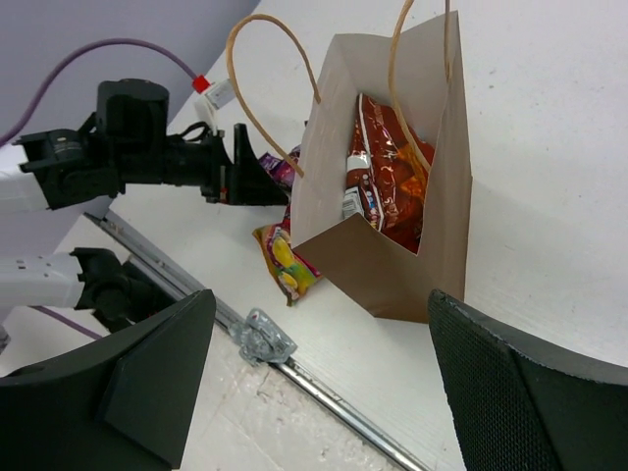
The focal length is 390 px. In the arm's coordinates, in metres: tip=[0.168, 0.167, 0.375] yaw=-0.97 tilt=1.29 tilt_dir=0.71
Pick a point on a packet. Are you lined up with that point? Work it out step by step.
Packet: at (385, 191)
Where the gripper would land if lowered straight down: (433, 364)
Gap right in the image ≈ -0.009 m
Gap up in the image ≈ 0.144 m
Image right, in the arm's axes = (cos(yaw), sin(yaw)) = (cos(-0.97), sin(-0.97)) = (0.565, -0.825)
Image up, in the arm's axes = (-sin(yaw), cos(yaw)) = (0.825, 0.565)
Move = gap right × image right + gap up × image up = -0.009 × (0.565, -0.825) + 0.144 × (0.825, 0.565) = (0.114, 0.089) m
Target = tip + move = (0.168, 0.167) + (0.114, 0.089) = (0.282, 0.256) m
Distance to move = √(0.114² + 0.089²) = 0.145 m
Lined up (within 0.02 m)? 0.145 ≥ 0.02, so no
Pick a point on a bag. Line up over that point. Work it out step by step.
Bag: at (404, 69)
Where the gripper would land if lowered straight down: (433, 364)
Gap right in the image ≈ 0.026 m (measured in the arm's xy plane; from this camera angle, the point appears left of the landing spot)
Gap up in the image ≈ 0.244 m
Image right, in the arm's axes = (cos(yaw), sin(yaw)) = (cos(-0.97), sin(-0.97)) = (0.565, -0.825)
Image up, in the arm's axes = (-sin(yaw), cos(yaw)) = (0.825, 0.565)
Move = gap right × image right + gap up × image up = 0.026 × (0.565, -0.825) + 0.244 × (0.825, 0.565) = (0.216, 0.116) m
Target = tip + move = (0.168, 0.167) + (0.216, 0.116) = (0.384, 0.283) m
Distance to move = √(0.216² + 0.116²) = 0.245 m
Lined up to begin with (within 0.02 m)? 0.245 ≥ 0.02, so no
